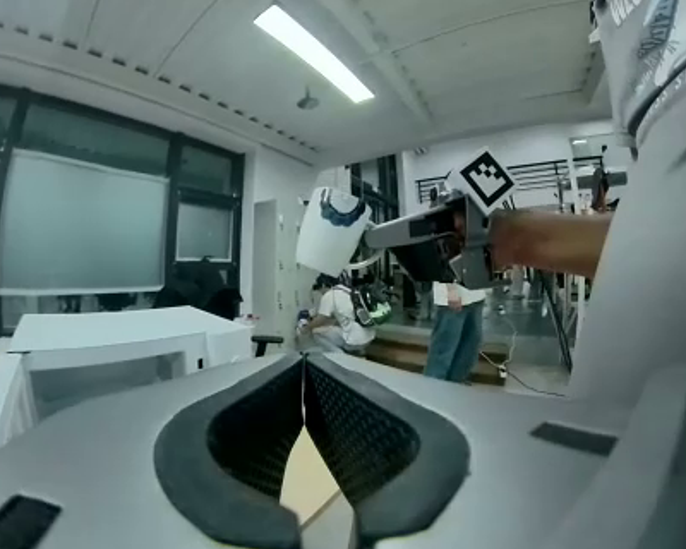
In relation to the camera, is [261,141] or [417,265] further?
[261,141]

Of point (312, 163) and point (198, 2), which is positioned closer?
point (198, 2)

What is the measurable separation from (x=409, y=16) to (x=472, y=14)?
1.665 feet

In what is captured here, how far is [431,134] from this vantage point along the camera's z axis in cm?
301.9

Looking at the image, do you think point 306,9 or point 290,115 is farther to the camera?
point 290,115

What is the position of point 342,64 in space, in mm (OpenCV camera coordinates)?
(41, -1520, 1511)

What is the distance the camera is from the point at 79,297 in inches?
69.44

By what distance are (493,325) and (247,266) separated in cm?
332.1

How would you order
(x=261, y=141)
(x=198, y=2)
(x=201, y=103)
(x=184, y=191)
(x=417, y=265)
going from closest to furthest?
(x=417, y=265) < (x=198, y=2) < (x=201, y=103) < (x=184, y=191) < (x=261, y=141)

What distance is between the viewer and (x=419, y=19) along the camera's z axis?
1.391 m

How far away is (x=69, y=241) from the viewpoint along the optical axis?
63.78 inches

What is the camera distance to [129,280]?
2.187 meters

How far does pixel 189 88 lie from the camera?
1982mm

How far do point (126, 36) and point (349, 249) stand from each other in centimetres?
266.1

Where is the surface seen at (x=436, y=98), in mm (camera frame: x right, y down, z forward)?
(1144, -1956, 2502)

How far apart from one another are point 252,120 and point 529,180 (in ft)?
19.327

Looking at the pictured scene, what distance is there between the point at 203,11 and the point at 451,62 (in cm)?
221.7

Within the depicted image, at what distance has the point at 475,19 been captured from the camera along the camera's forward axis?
1336mm

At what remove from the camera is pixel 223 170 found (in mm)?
3103

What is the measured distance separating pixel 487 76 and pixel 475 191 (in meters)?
2.919

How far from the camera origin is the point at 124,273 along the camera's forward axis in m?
2.134

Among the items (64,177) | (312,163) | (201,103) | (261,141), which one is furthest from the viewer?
(312,163)

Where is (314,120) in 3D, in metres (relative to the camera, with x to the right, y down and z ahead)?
(-0.331, -2.012, 2.995)
